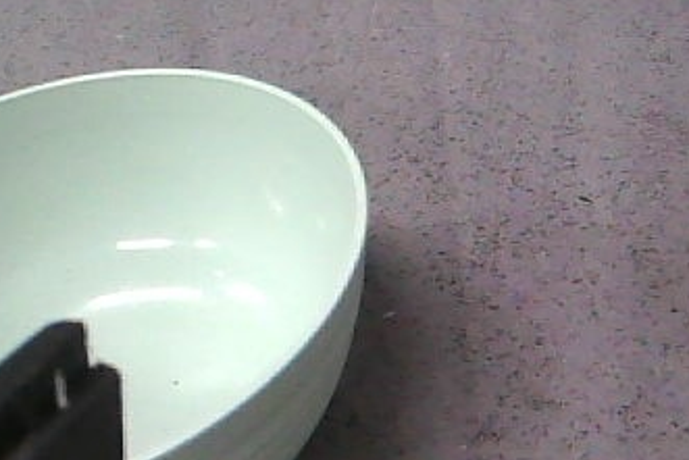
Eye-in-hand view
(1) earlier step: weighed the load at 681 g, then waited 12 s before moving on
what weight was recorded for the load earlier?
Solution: 681 g
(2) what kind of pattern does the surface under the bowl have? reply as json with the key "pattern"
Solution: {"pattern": "dark speckles"}
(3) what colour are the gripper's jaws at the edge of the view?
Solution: the gripper's jaws are black.
(4) please estimate depth for the green bowl located at <48, 277>
Solution: around 41.2 centimetres
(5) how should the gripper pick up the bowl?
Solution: pinch it gently by the rim and keep it level as you lift.
